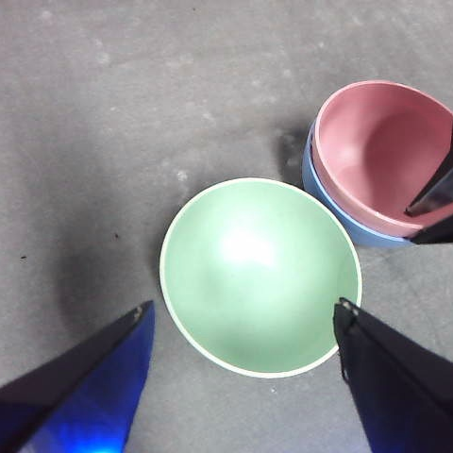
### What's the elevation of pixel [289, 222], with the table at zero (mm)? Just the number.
51

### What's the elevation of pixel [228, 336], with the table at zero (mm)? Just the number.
34

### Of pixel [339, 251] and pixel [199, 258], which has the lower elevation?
pixel [199, 258]

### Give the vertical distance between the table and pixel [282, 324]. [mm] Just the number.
31

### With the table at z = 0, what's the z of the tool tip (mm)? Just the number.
235

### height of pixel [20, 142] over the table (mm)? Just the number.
0

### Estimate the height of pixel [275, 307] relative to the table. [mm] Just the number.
21

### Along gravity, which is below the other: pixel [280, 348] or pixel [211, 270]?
pixel [211, 270]

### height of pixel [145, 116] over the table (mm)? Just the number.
0

